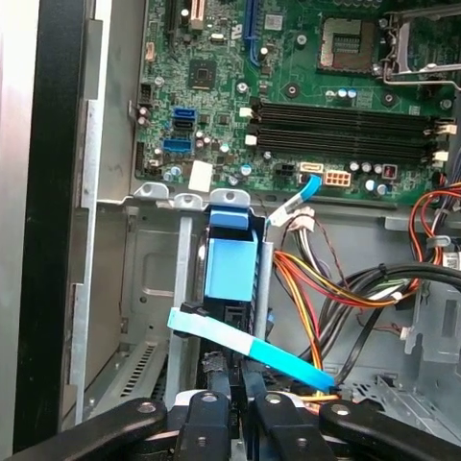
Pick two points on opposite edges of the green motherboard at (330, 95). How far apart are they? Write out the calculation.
Physical size ≈ 24.8 cm
Edge pixels: (140, 81), (452, 105)
Apparent size = √((452 - 140)² + (105 - 81)²) = 313 px
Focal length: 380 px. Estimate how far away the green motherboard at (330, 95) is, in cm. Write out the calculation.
Depth = focal length · physical size / apparent size = 380 · 24.8 / 313 = 30.1 cm
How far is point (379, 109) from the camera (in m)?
0.299
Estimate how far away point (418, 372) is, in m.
0.311
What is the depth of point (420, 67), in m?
0.295
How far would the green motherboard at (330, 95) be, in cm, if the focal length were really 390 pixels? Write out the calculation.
Depth = focal length · physical size / apparent size = 390 · 24.8 / 313 = 30.9 cm
